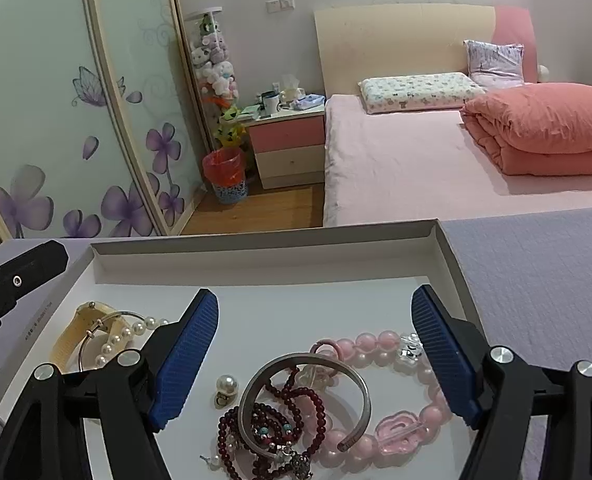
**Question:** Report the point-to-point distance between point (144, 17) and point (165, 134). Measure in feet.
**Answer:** 2.3

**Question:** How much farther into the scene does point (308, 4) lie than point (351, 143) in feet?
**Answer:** 1.0

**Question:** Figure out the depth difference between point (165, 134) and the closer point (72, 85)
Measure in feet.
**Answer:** 2.3

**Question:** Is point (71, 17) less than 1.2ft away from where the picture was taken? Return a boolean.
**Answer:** false

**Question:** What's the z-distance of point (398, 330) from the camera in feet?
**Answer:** 0.6

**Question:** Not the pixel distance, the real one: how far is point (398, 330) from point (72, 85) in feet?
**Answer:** 4.6

